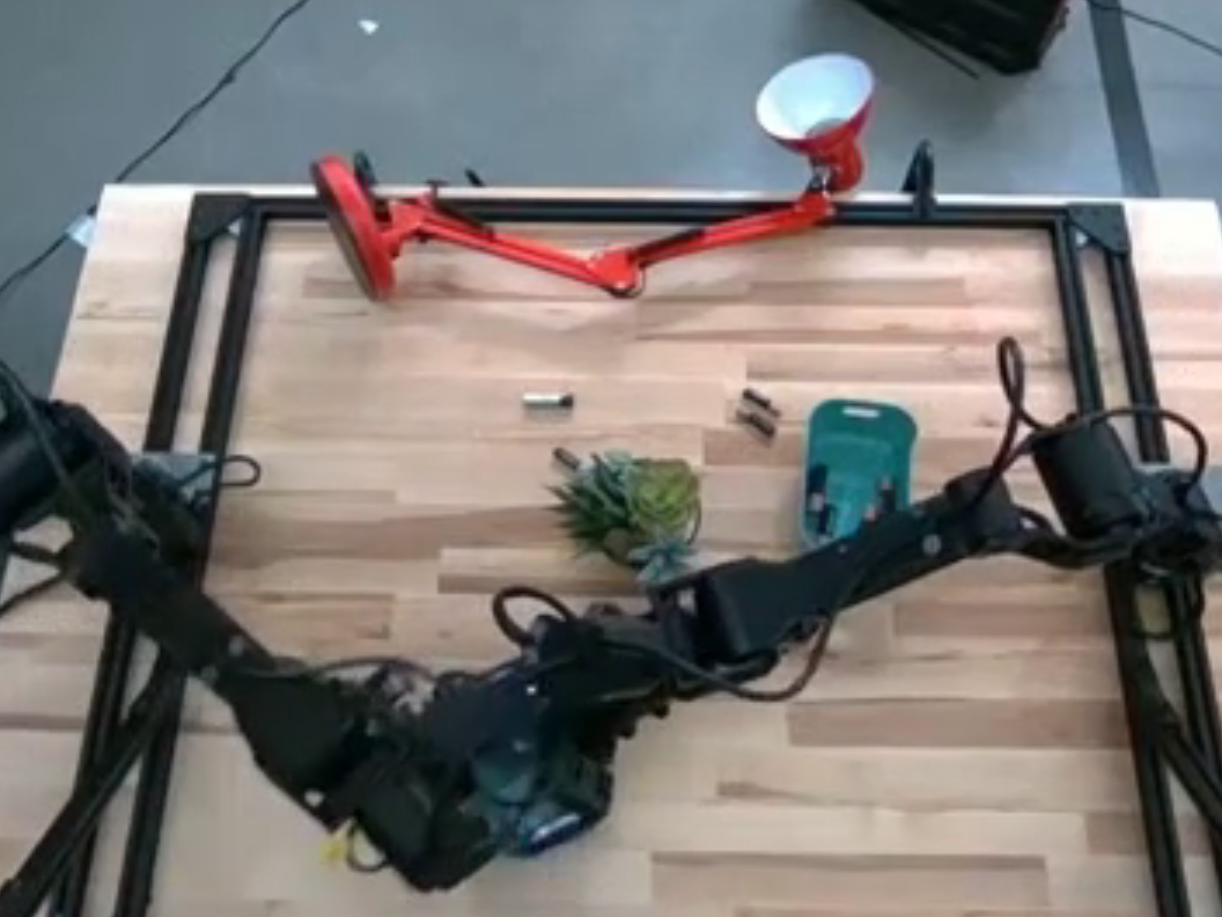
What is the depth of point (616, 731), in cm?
84.7
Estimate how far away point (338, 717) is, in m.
0.722
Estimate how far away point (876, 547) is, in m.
0.716
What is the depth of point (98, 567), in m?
0.641
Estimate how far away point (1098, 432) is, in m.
0.712
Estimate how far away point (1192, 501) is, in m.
0.891
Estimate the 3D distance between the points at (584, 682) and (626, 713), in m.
0.103
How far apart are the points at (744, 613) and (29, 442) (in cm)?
46.1
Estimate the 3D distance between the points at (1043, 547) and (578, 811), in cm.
37.6
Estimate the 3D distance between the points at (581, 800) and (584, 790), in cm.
0.8
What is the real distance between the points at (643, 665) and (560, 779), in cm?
11.6
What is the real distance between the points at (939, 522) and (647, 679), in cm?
22.4
